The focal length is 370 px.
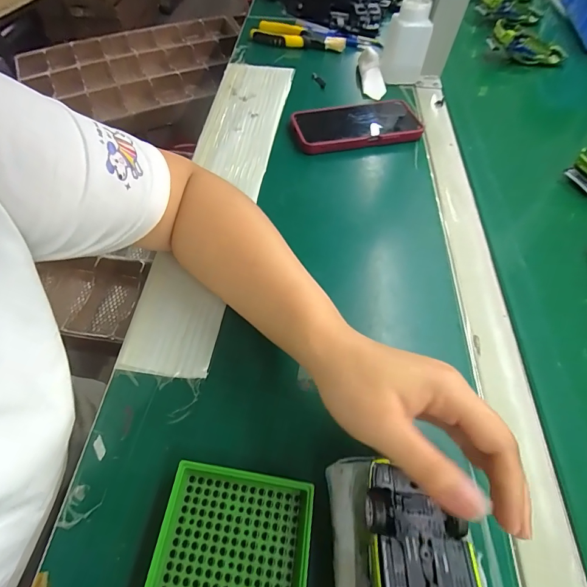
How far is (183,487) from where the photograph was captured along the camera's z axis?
0.24 metres

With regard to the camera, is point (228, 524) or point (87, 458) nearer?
point (228, 524)

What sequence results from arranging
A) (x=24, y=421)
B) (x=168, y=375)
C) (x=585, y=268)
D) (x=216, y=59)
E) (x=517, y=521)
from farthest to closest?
(x=216, y=59) > (x=585, y=268) > (x=168, y=375) > (x=24, y=421) > (x=517, y=521)

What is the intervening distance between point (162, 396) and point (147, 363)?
1.28 inches

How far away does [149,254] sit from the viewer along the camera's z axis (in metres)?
0.60

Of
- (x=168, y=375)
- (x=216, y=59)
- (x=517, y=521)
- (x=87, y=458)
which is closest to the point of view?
(x=517, y=521)

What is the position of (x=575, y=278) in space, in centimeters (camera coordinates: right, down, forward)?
(30.6, -1.6, 42.7)

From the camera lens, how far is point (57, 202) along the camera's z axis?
0.766 ft

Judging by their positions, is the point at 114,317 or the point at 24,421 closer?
the point at 24,421

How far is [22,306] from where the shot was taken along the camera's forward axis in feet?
0.76

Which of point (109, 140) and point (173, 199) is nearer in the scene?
point (109, 140)

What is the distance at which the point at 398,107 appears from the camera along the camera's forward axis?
0.61m

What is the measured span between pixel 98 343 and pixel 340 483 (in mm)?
462

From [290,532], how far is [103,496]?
13.0 centimetres

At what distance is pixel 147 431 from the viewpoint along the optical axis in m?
0.28

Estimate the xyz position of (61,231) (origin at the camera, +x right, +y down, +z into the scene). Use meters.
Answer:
(-0.161, -0.043, 0.246)

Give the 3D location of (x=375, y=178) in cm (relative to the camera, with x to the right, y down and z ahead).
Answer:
(9.9, -14.3, 46.8)

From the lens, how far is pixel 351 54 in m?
0.68

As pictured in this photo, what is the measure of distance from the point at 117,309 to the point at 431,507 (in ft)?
1.81

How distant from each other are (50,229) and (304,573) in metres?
0.27

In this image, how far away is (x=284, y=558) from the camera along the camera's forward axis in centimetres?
22.7

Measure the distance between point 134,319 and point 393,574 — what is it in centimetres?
26.8

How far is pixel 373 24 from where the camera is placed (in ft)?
2.25
